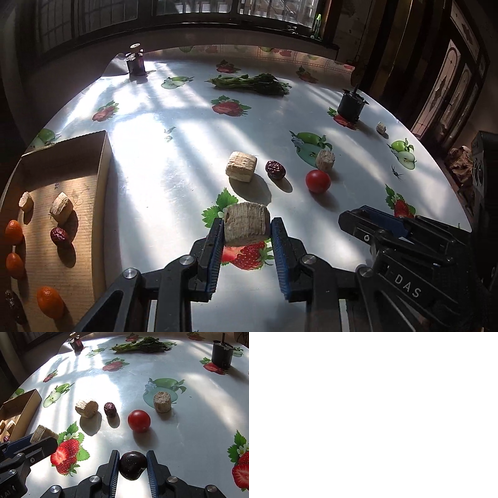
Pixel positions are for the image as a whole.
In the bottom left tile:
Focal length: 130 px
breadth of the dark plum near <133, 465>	0.02 m.
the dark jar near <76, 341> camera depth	0.53 m.
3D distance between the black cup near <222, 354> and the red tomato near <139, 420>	0.27 m.
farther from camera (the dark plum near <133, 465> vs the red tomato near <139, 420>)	The red tomato.
